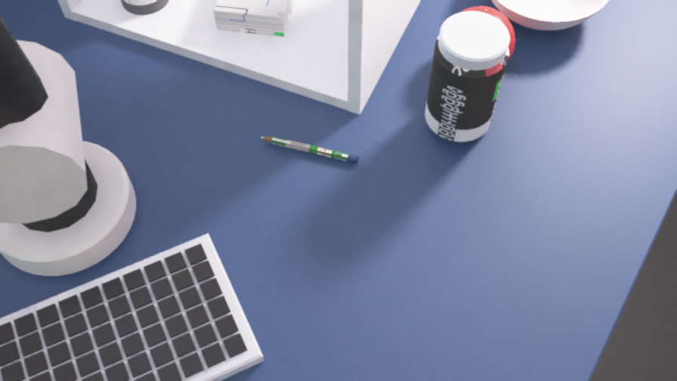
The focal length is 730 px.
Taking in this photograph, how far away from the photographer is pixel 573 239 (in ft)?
2.204

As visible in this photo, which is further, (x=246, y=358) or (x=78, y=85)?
(x=78, y=85)

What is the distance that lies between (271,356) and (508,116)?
13.63 inches

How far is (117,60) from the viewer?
2.618 ft

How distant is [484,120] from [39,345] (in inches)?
17.72

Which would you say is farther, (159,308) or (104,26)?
(104,26)

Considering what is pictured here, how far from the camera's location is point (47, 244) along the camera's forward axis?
633 millimetres

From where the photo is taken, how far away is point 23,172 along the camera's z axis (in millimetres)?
542

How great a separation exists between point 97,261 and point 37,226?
60 mm

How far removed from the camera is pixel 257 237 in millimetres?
675

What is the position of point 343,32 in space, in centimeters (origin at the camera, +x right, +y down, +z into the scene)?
(0.5, -17.4, 80.0)

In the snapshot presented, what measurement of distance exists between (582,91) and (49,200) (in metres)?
0.537

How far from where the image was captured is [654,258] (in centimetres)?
154.5

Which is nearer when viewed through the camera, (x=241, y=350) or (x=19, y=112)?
(x=19, y=112)

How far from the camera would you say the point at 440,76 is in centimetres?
66.9

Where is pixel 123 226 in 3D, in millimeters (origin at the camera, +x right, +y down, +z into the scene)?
(-196, 33, 662)

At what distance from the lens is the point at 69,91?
58.9cm
